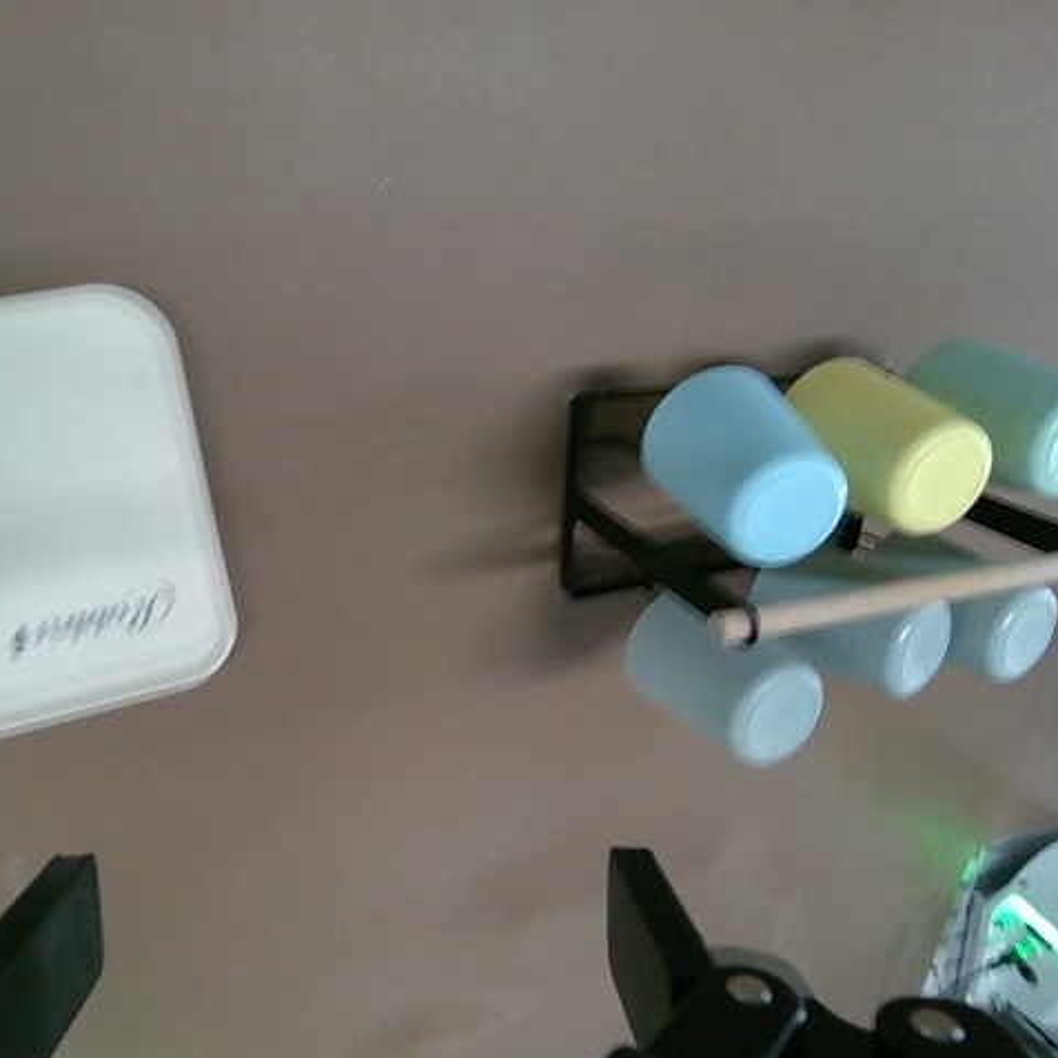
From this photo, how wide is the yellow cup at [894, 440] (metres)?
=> 0.064
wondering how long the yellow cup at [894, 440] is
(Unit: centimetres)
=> 10.2
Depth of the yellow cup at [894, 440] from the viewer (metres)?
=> 0.400
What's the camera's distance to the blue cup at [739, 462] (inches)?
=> 15.1
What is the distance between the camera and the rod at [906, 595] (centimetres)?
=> 39.6
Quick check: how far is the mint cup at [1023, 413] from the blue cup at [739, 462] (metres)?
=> 0.166
